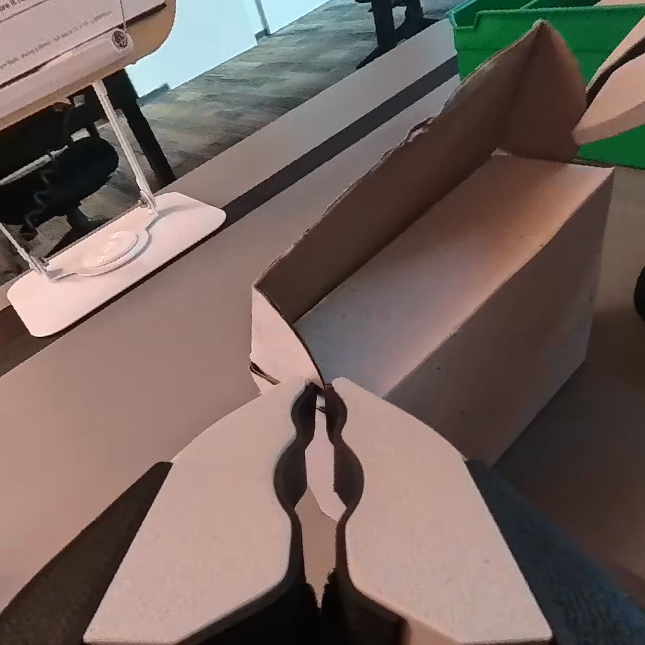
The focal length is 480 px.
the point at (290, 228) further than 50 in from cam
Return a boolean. false
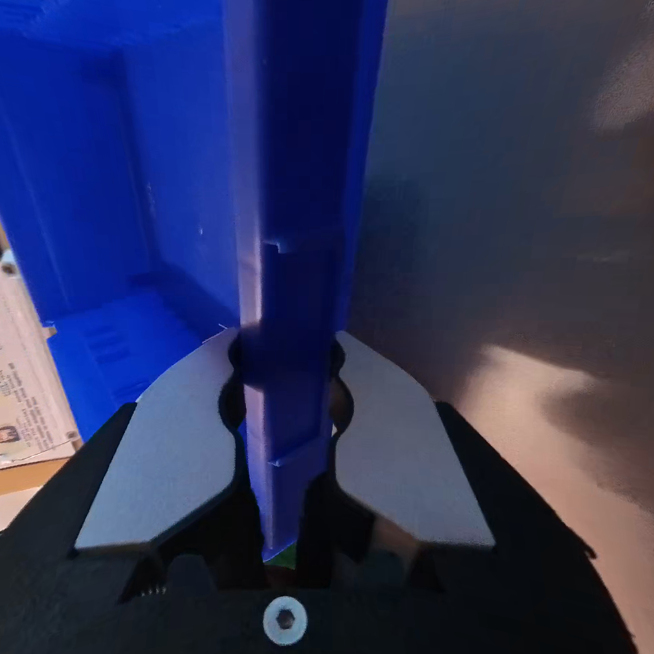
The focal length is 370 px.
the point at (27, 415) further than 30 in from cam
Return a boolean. false
